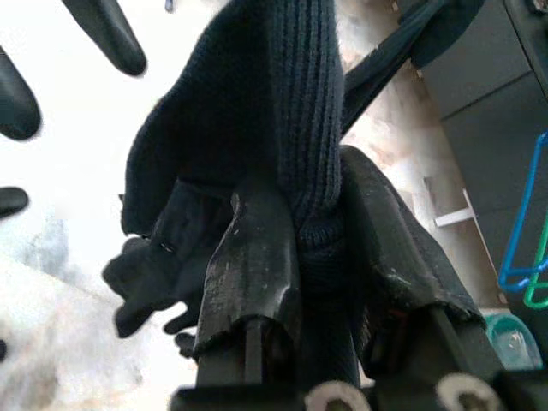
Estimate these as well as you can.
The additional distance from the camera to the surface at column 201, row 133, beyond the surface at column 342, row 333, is 1 in.
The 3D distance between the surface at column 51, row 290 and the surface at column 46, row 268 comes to 2 in.
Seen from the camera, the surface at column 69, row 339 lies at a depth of 29 in.
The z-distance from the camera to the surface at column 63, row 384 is 28 in.
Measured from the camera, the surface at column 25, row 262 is 30 in away.
